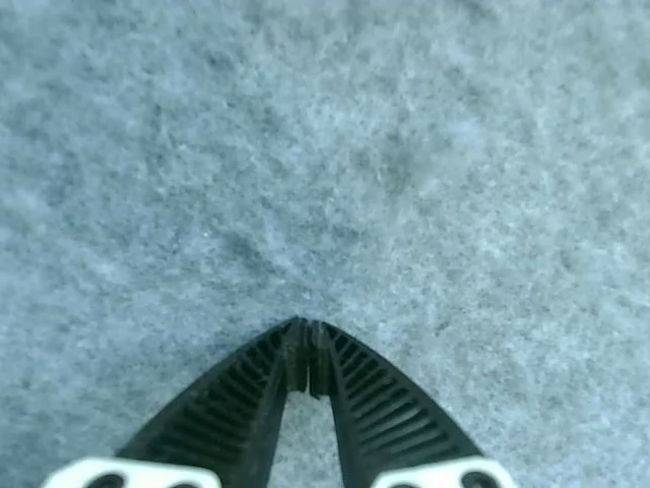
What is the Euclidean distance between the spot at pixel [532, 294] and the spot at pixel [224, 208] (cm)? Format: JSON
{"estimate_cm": 8.5}
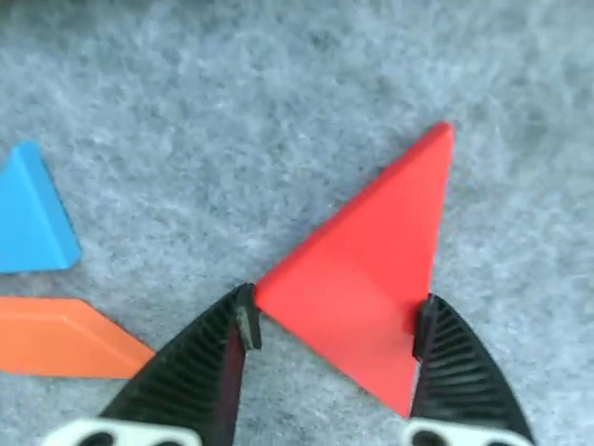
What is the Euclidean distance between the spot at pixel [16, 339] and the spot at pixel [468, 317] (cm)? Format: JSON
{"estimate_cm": 13.2}
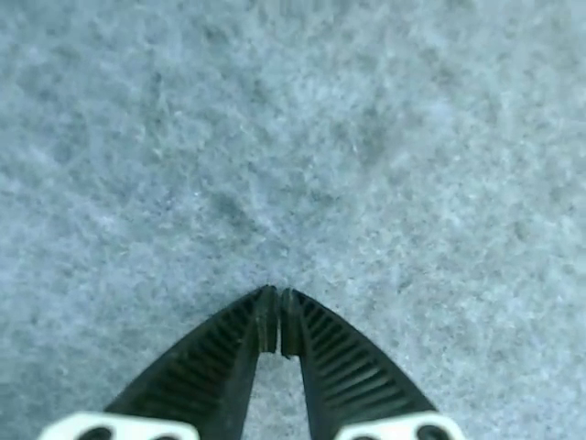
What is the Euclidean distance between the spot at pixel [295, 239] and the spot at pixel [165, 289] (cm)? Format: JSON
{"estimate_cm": 3.7}
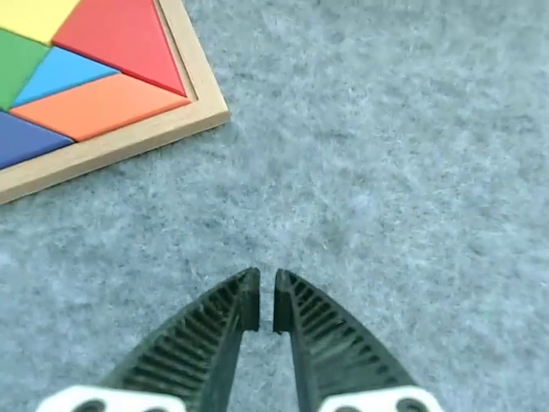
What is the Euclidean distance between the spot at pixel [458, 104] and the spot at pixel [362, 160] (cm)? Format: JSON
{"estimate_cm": 5.1}
